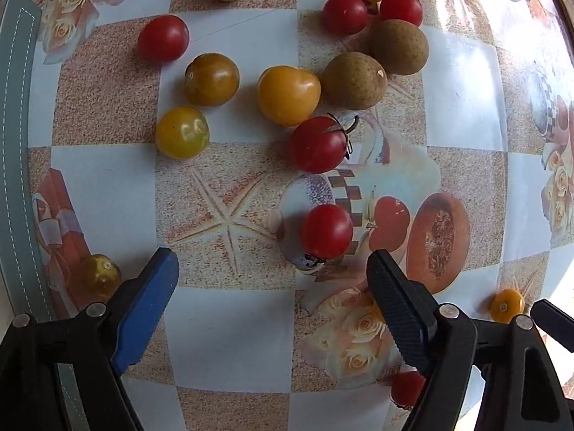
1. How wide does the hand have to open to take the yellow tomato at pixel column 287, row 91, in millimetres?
23 mm.
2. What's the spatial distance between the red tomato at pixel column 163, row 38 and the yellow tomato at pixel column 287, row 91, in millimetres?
57 mm.
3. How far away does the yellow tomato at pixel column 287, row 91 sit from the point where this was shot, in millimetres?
101 mm.
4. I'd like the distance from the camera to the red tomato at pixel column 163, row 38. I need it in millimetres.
104 mm.
